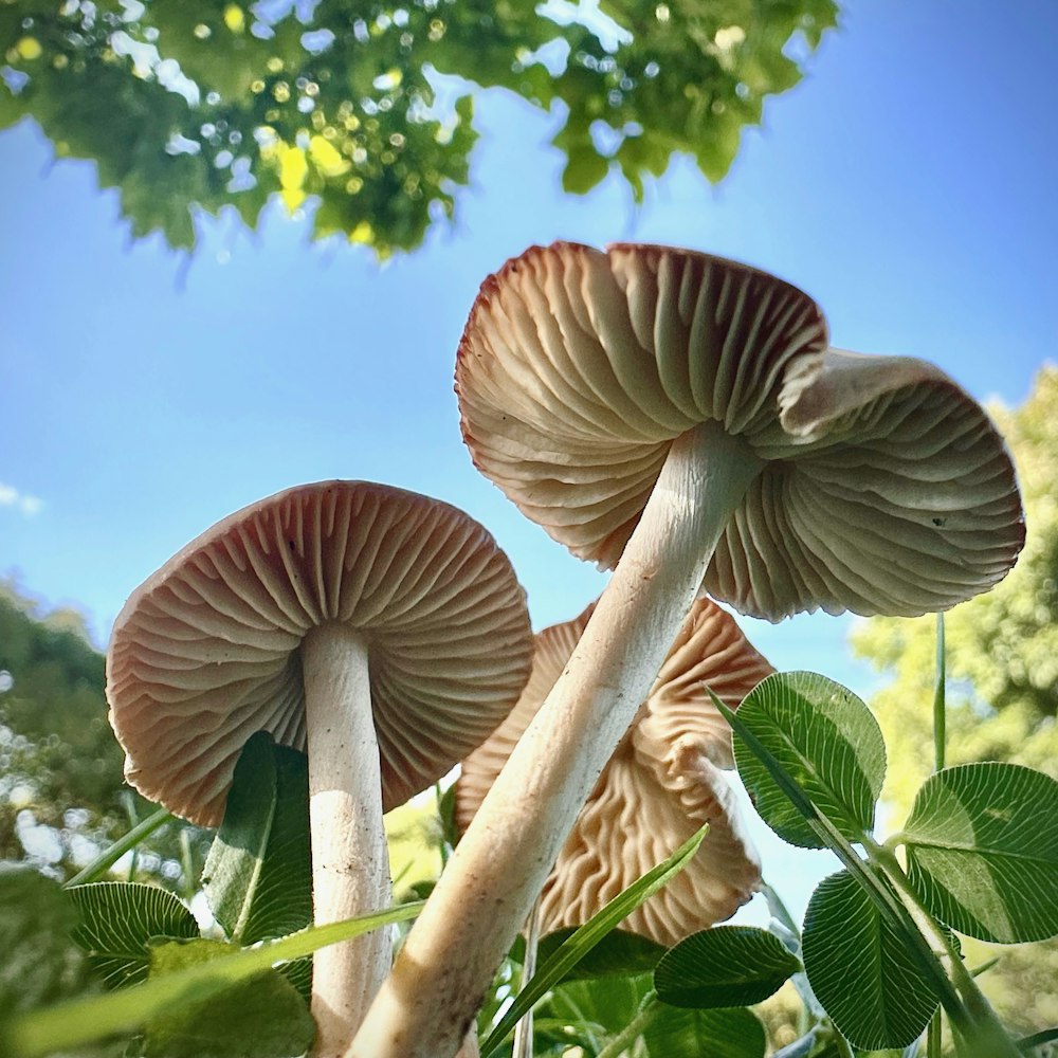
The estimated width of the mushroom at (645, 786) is 32 millimetres.
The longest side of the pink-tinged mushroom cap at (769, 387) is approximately 50 millimetres.
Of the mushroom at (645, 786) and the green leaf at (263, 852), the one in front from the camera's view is the green leaf.
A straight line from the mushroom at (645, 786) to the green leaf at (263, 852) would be 42 millimetres long.
